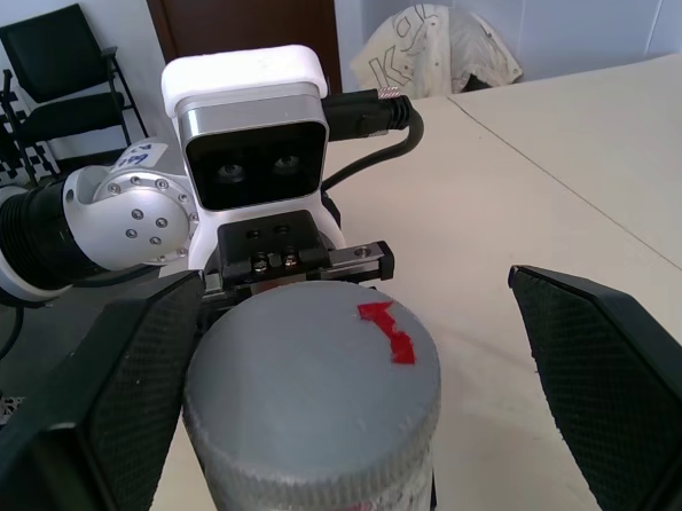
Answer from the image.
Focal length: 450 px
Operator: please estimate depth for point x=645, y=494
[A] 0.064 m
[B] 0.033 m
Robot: [A]
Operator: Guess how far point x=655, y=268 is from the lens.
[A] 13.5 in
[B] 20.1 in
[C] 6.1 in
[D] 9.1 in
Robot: [A]
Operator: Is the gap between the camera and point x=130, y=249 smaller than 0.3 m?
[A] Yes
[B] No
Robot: [A]
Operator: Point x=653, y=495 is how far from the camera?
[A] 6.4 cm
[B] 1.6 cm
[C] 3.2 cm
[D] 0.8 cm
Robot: [A]
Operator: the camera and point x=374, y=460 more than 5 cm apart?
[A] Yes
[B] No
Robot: [A]
